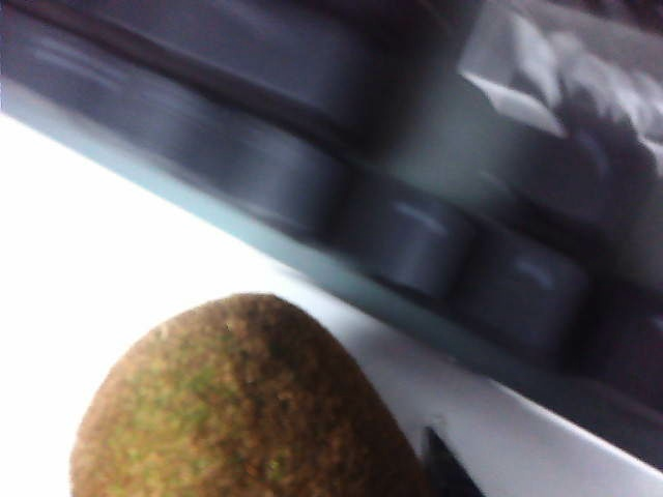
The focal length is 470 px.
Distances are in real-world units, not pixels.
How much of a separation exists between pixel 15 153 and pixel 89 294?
0.189ft

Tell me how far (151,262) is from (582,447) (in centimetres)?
12.8

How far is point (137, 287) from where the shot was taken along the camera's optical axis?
146 mm

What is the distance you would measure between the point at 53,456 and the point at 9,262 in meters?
0.065

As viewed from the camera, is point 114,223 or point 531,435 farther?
point 114,223

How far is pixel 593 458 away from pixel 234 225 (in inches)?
4.38

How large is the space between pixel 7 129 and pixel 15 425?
0.099 m

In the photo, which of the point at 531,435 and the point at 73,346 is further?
the point at 73,346

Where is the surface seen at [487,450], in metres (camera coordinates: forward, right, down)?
(0.119, 0.038, 0.051)

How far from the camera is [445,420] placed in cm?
12.2

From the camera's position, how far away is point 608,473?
0.368 ft

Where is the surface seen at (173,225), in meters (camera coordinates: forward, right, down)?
(0.145, -0.050, -0.007)

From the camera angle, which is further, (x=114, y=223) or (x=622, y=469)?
(x=114, y=223)

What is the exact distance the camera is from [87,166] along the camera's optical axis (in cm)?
15.4

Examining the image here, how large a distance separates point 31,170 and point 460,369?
0.151 metres

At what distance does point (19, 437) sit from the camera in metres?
0.152

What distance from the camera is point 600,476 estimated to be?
11.3cm

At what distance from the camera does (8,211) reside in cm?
16.0

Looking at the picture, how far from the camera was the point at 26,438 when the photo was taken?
0.152 metres

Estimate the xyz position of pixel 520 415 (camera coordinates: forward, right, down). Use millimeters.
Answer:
(117, 45, 42)

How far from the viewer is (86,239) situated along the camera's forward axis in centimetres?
15.2
